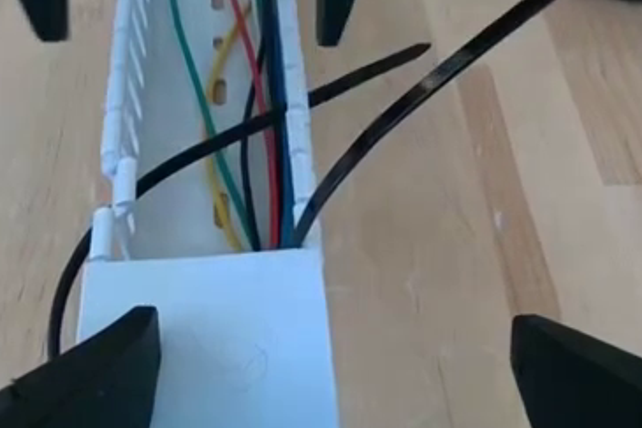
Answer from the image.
To get my fingers lined up with the white lid at (210, 393), which way and how far do I move sideways, in inches?
Answer:
0.9 in to the left
Distance of the white lid at (210, 393) from the lens, in inches?
Answer:
about 3.7 in
